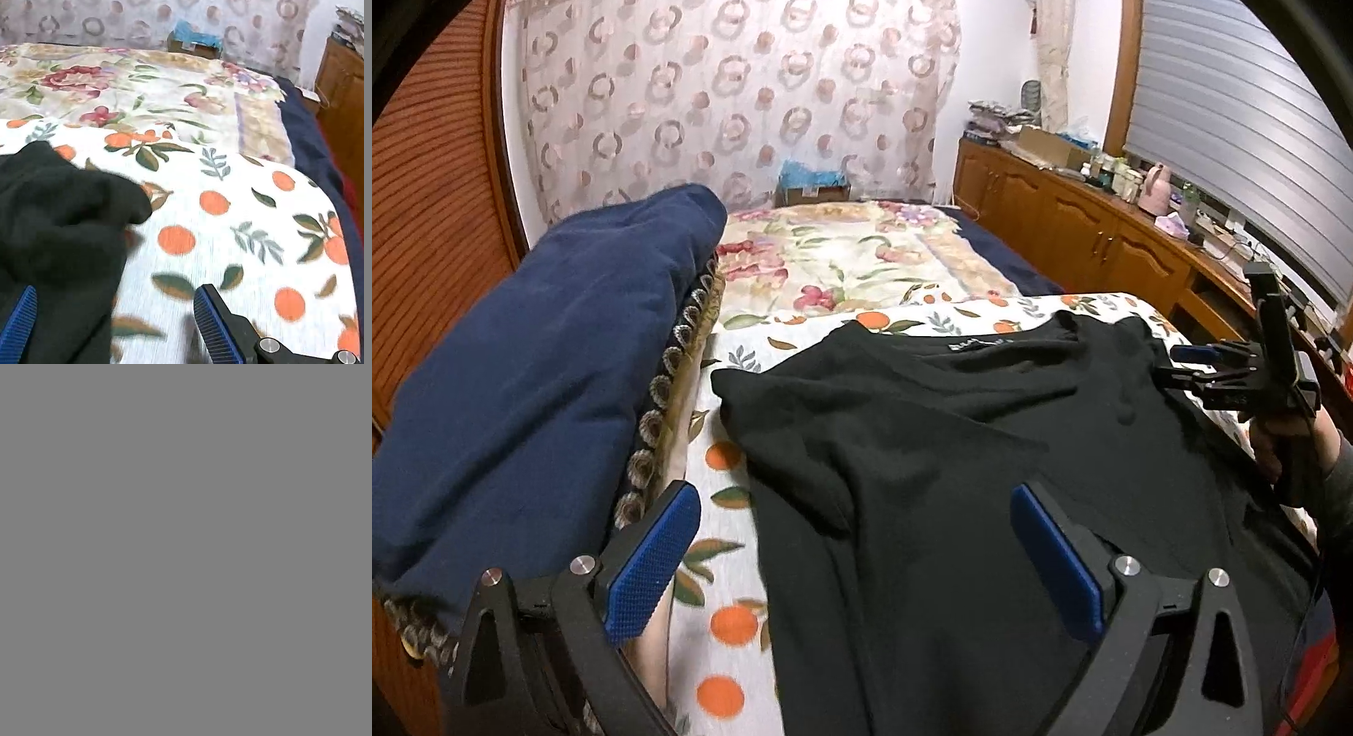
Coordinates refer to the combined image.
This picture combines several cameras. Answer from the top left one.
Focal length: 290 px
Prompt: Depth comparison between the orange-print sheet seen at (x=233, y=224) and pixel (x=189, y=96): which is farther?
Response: Pixel (x=189, y=96)

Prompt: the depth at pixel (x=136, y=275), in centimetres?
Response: 12.7 cm

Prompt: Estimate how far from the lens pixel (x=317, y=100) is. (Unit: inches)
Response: 68.3 in

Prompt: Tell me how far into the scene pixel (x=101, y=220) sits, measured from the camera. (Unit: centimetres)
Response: 13.0 cm

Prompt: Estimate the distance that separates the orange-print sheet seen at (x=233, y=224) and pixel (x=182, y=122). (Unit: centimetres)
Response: 60.0 cm

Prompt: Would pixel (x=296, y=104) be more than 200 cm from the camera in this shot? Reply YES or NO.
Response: NO

